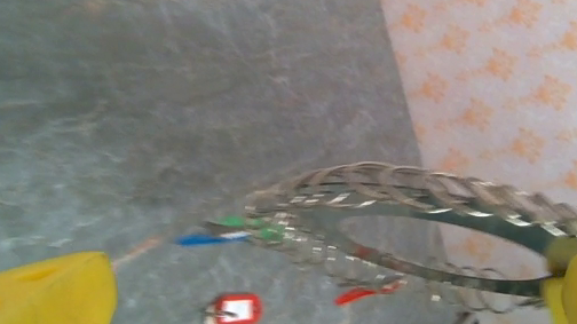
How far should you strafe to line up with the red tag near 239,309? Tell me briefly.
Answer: That's 7 centimeters left.
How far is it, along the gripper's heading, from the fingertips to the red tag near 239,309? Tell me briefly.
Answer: Around 17 centimeters forward.
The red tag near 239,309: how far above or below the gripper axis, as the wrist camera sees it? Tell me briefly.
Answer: Approximately 21 centimeters down.
